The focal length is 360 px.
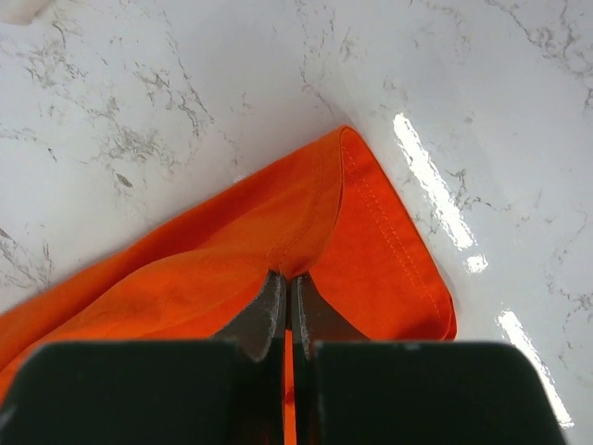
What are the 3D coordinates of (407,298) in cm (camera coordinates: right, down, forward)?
(7.4, 4.9, 23.9)

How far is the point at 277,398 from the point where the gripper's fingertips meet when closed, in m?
0.093

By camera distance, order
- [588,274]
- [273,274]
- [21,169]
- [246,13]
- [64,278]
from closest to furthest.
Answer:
[273,274] → [246,13] → [588,274] → [21,169] → [64,278]

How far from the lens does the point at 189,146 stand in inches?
9.08

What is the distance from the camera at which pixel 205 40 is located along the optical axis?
204 mm

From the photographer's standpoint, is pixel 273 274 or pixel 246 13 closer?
pixel 273 274

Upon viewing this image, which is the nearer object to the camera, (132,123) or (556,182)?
(556,182)

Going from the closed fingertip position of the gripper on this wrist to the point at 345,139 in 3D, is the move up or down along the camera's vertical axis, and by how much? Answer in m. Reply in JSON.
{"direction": "up", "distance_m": 0.069}

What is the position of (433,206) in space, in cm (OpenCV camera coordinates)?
(8.3, -1.0, 21.7)

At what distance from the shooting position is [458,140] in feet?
0.658

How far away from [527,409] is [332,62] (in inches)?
7.72

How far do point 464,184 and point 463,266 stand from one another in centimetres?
5.5

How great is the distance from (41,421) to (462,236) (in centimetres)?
22.8

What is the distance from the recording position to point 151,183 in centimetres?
24.6

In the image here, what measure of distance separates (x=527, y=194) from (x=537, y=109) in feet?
0.152

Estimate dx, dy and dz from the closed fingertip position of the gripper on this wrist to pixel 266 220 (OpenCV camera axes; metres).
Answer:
(-0.015, -0.023, 0.067)

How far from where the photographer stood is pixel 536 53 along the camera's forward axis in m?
0.178

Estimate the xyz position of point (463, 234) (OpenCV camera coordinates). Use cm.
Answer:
(10.3, 0.6, 22.0)

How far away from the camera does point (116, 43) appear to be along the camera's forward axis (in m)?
0.213

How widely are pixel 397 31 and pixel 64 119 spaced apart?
0.215 metres

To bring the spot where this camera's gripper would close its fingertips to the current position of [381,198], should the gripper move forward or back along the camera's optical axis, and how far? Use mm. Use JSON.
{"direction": "forward", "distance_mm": 69}

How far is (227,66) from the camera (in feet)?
0.681

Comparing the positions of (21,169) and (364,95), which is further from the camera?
(21,169)

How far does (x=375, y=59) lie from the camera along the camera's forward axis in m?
0.192

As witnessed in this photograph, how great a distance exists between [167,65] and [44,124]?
0.103 m

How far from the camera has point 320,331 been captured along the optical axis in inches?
3.23

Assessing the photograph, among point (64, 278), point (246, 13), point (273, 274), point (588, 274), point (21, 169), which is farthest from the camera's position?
point (64, 278)
